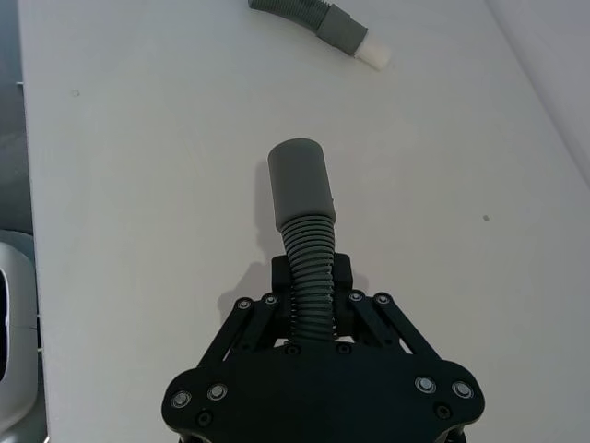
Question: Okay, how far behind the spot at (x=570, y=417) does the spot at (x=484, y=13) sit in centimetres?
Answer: 16.5 cm.

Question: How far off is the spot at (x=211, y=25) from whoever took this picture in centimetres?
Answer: 31.1 cm.

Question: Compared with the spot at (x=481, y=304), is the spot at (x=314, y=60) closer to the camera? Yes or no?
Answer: No.

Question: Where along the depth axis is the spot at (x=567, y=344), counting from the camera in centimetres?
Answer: 28.7 cm.

